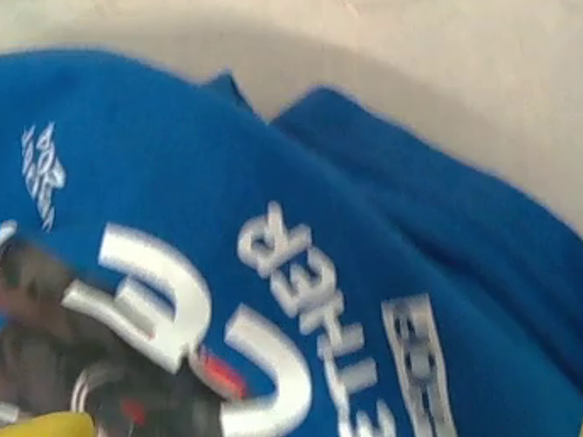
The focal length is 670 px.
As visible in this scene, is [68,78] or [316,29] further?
[316,29]

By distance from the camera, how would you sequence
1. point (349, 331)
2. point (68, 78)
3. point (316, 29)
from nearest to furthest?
1. point (349, 331)
2. point (68, 78)
3. point (316, 29)

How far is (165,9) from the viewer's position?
8.17 inches

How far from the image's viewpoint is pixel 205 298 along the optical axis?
0.15 meters

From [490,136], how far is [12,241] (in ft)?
0.42

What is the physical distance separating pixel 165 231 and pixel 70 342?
1.86 inches

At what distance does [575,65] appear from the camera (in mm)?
181

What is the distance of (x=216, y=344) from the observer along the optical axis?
0.500 feet

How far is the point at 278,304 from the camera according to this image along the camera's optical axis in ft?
0.49

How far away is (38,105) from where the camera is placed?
0.17 m

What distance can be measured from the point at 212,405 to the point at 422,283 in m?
0.06

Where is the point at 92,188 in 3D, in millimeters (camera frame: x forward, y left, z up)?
(154, 45, 7)

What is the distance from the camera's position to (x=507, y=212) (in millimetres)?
160

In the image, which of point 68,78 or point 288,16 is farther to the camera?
point 288,16

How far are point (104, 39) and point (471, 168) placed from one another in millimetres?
121

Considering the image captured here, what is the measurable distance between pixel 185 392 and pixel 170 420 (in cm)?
1.0

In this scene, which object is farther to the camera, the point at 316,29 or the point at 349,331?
the point at 316,29

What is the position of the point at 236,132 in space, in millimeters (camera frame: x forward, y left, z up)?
(149, 12, 19)

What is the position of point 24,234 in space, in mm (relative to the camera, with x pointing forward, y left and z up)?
(161, 63, -4)

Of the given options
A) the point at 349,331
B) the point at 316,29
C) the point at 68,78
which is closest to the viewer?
the point at 349,331

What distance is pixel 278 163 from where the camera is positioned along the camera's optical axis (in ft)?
0.48

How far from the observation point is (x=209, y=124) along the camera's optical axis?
151 mm

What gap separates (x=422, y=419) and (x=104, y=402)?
0.09 metres
